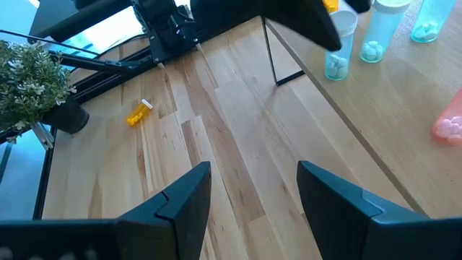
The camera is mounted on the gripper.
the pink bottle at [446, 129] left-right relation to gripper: right
